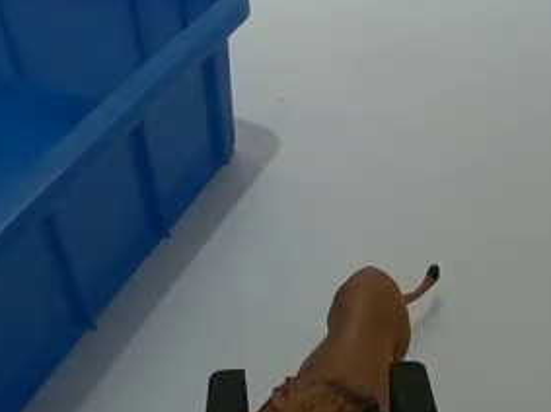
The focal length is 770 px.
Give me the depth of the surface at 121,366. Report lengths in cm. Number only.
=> 24.5
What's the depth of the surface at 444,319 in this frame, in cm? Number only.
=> 25.3
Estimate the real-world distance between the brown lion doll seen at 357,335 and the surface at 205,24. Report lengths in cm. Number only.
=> 13.2
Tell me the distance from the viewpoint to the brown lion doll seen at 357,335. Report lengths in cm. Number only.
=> 18.0
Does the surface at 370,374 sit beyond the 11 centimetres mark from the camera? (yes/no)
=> Yes
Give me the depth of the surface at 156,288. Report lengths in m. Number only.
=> 0.268
